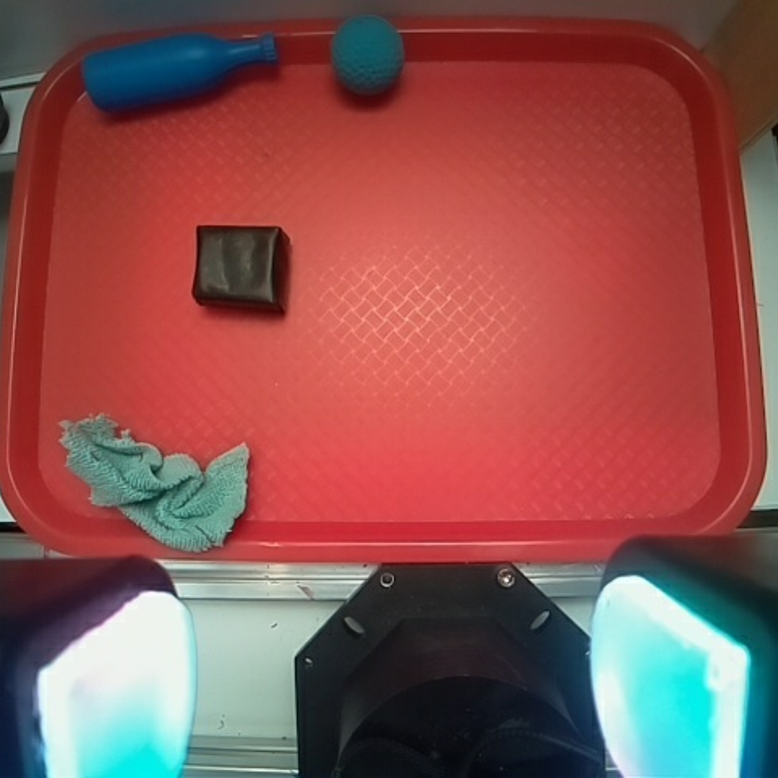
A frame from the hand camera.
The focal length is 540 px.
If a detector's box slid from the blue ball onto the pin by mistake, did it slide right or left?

left

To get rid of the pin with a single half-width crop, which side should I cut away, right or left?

left

